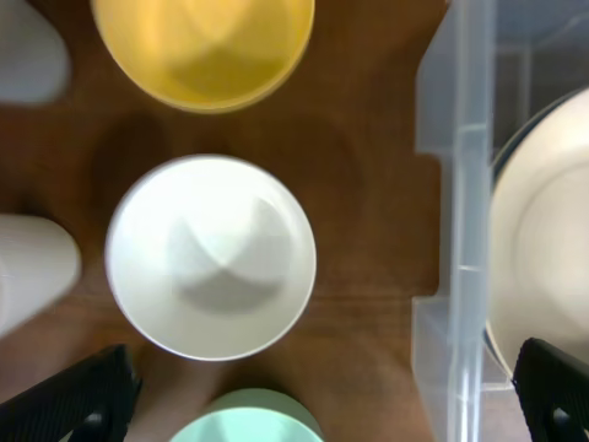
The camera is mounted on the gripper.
Seen from the camera, the spot at pixel x=325, y=162 lies at a depth of 0.275 metres.
Of the pair the spot at pixel x=286, y=246 and the spot at pixel x=565, y=377, the one farther out is the spot at pixel x=286, y=246.
The z-distance from the camera to the spot at pixel x=376, y=359 is 0.285 metres.
The distance between the lens and the spot at pixel x=270, y=167 is 0.276 metres.
Along the camera's viewing axis, the spot at pixel x=333, y=367 is 0.287 metres out.
The z-distance from the camera to the spot at pixel x=270, y=387 is 0.291 metres.
A string stretched from the spot at pixel x=325, y=162 to the spot at pixel x=333, y=367 would measure 0.147 metres.
